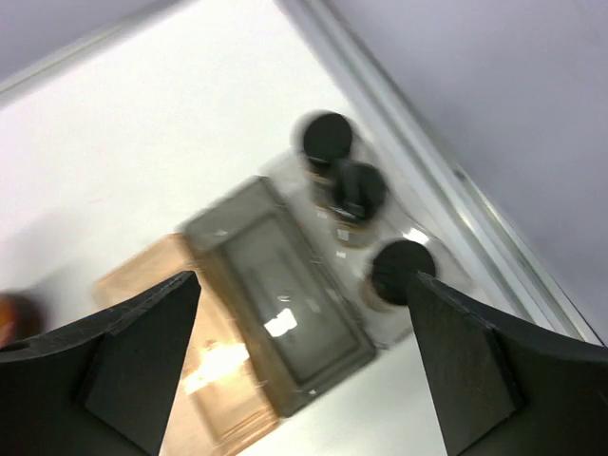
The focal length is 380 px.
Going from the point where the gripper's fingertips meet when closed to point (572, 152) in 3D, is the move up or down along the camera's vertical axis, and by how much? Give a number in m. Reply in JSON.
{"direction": "up", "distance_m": 0.071}

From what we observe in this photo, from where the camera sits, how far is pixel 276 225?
34.6 cm

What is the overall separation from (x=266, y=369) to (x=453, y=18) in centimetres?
30.7

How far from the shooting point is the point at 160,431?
0.112m

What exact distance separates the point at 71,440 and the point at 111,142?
14.82 inches

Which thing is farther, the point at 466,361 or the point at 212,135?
the point at 212,135

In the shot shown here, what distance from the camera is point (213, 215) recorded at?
0.293 meters

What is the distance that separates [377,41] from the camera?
0.397m

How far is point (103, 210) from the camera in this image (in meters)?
0.372

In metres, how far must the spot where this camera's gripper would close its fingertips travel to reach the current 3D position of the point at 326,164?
0.113

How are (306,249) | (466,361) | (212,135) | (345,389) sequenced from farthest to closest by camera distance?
(212,135) → (306,249) → (345,389) → (466,361)

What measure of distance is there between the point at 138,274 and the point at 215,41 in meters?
0.268

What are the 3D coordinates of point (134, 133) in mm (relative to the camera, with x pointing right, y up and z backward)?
(-174, 98, -390)

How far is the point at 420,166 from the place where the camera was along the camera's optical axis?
1.199 feet

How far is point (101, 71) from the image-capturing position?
415 mm

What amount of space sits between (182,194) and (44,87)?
221mm

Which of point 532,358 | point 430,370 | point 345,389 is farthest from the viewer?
point 345,389

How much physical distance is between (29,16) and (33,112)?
9.8cm

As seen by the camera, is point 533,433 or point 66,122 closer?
point 533,433

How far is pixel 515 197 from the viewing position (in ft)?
1.081

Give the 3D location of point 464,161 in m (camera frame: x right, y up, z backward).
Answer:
(0.163, 0.066, -0.373)

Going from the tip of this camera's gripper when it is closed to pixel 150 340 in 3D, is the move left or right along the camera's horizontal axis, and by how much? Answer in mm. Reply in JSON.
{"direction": "left", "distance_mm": 43}

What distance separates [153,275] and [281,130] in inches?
7.19

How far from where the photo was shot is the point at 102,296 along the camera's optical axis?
11.21 inches

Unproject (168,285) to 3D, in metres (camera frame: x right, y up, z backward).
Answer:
(-0.044, -0.019, -0.124)

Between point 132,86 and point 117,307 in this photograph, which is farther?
point 132,86

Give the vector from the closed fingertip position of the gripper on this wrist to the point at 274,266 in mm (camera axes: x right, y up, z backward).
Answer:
(-24, -15, -189)
